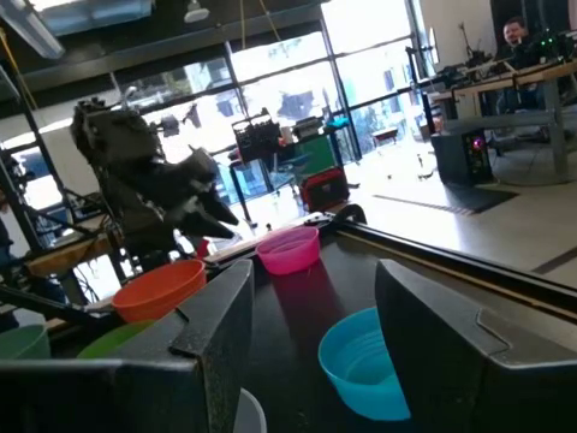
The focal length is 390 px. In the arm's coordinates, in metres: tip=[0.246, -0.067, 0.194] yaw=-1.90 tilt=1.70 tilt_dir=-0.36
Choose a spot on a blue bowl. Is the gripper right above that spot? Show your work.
Blue bowl: pixel (367, 360)
Going straight down, the gripper lands: below the picture
Gap right in the picture ≈ 0.015 m
Gap up in the picture ≈ 0.232 m
Picture right, in the arm's axes = (cos(yaw), sin(yaw)) = (cos(-1.90), sin(-1.90)) = (-0.323, -0.946)
Picture up, in the arm's axes = (-sin(yaw), cos(yaw)) = (0.946, -0.323)
Move = gap right * picture right + gap up * picture up = 0.015 * (-0.323, -0.946) + 0.232 * (0.946, -0.323) = (0.215, -0.089) m
New position = tip + move = (0.246, -0.067) + (0.215, -0.089) = (0.461, -0.156) m
Length of the move = sqrt(0.215^2 + (-0.089)^2) = 0.233 m
Lined up (within 0.02 m)? 0.233 >= 0.02, so no
